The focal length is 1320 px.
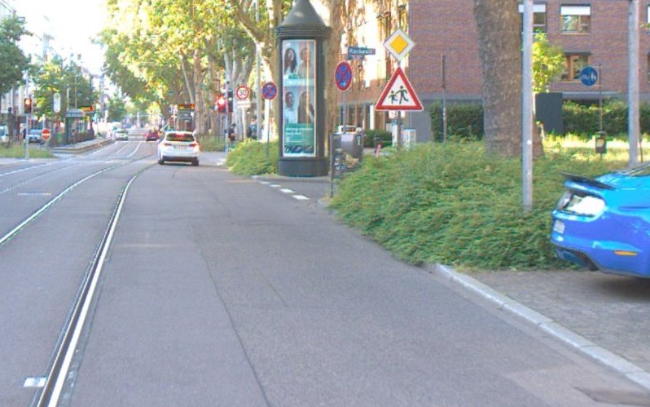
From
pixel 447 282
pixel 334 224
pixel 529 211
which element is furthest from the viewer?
pixel 334 224

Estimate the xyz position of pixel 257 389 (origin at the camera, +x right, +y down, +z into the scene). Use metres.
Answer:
(-0.40, 1.04, 7.78)

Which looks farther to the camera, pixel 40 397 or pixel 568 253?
pixel 568 253

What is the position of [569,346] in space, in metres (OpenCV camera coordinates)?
(1.88, 1.04, 10.47)

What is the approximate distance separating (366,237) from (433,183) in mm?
2088

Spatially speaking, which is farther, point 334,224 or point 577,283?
point 334,224

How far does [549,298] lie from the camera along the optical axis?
1260cm

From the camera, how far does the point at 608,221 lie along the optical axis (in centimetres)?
1224

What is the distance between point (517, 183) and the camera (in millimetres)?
16636

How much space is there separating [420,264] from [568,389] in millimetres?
7538

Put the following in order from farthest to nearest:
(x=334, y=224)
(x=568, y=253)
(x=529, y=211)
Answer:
(x=334, y=224) → (x=529, y=211) → (x=568, y=253)

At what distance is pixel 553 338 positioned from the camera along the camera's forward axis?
1085cm

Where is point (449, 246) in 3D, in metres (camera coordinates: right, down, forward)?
(1.44, 0.48, 15.64)

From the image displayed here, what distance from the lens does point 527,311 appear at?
1196cm

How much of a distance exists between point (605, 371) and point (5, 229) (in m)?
12.0

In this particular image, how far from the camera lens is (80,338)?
9427mm

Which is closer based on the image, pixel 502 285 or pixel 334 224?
pixel 502 285

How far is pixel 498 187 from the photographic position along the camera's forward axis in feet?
54.9

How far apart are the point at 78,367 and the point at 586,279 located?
687 centimetres

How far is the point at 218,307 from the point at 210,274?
2.66 meters

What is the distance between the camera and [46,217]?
73.4ft

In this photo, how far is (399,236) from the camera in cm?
1693

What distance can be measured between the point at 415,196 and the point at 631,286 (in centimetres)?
480
